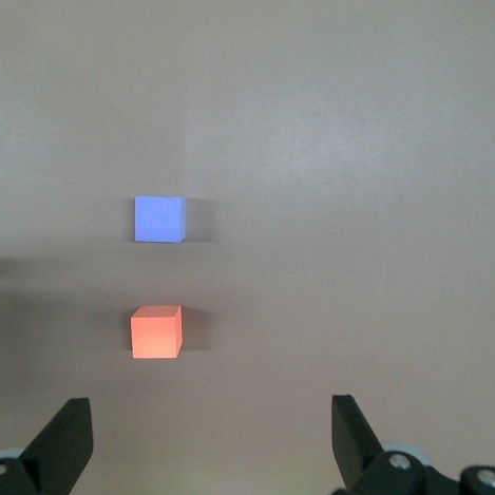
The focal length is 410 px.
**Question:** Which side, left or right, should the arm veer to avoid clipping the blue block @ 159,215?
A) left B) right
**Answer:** B)

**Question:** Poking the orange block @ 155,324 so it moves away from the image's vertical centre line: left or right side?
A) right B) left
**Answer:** A)

